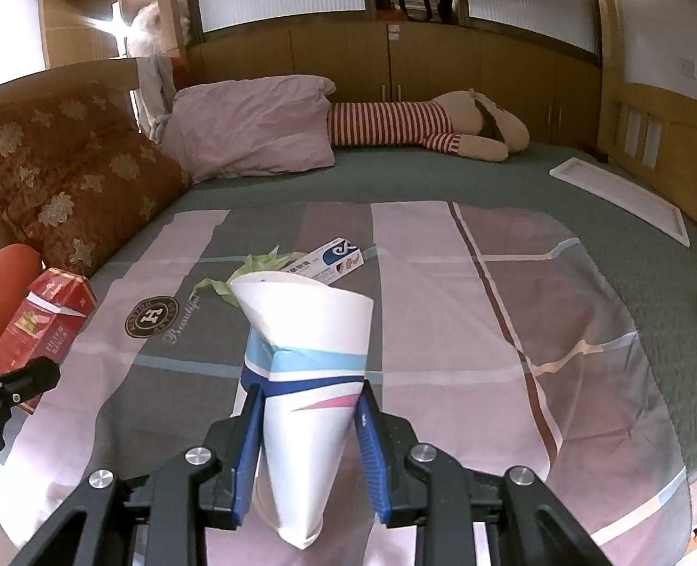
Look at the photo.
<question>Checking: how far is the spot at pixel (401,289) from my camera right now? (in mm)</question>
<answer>410 millimetres from the camera.</answer>
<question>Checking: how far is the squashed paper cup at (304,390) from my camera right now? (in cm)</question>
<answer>Estimated at 10.1 centimetres.</answer>
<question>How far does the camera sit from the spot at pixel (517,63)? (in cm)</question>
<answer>Roughly 106.4 centimetres from the viewpoint.</answer>
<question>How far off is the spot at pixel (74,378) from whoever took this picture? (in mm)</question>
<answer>289 millimetres from the camera.</answer>
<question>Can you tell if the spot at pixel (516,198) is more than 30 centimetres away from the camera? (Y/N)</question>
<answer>Y</answer>
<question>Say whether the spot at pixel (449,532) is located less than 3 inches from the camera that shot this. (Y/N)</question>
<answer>Y</answer>
